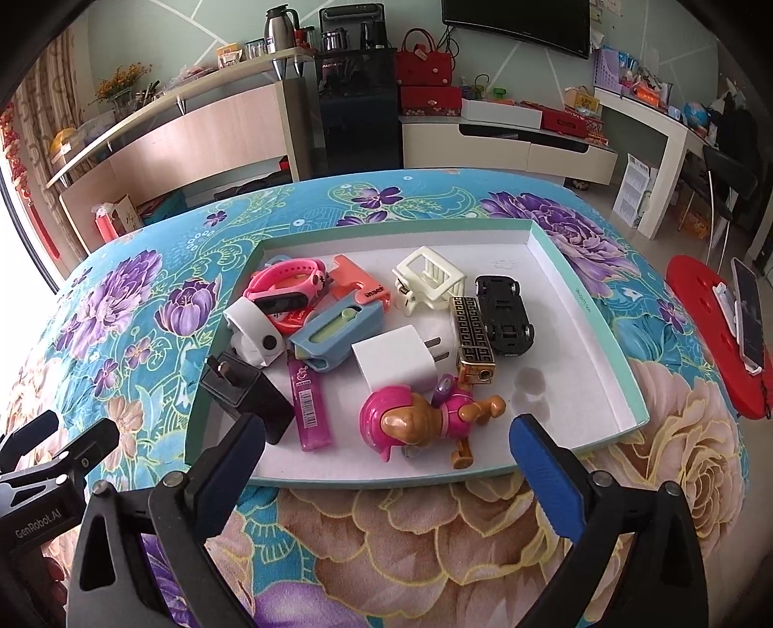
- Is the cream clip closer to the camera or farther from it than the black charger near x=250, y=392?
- farther
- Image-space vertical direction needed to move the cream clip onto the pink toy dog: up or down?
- down
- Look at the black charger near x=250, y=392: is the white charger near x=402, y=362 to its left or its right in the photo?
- right
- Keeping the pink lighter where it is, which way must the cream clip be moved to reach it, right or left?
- left
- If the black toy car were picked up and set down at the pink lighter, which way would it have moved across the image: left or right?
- left
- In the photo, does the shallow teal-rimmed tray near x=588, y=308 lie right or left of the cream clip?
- right
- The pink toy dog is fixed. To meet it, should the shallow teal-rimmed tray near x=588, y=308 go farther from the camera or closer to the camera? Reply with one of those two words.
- closer
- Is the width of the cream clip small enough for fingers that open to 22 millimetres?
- nope
